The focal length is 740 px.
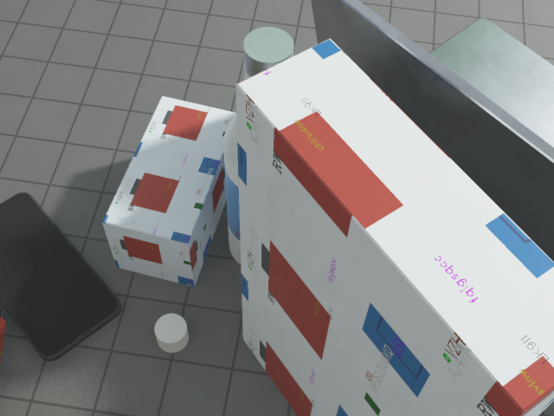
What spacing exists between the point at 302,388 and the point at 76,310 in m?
0.199

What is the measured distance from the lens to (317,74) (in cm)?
34.2

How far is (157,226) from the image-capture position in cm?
55.5

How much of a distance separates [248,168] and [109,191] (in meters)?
0.309

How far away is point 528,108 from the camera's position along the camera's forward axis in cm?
70.8

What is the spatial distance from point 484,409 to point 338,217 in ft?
0.312

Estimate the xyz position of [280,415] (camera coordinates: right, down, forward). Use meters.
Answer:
(0.003, 0.155, 0.552)

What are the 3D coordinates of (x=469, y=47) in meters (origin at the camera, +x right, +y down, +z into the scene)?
(0.196, -0.164, 0.751)

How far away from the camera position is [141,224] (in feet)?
1.825

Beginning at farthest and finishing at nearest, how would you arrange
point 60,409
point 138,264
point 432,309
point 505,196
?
point 138,264
point 60,409
point 505,196
point 432,309

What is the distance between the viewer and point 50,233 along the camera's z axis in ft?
2.044

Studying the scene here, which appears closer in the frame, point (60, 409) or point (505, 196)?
point (505, 196)

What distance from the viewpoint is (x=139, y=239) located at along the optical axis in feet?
1.849

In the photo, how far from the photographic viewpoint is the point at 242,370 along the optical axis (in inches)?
22.47

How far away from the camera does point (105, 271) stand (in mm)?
614

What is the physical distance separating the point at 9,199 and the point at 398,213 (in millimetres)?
439
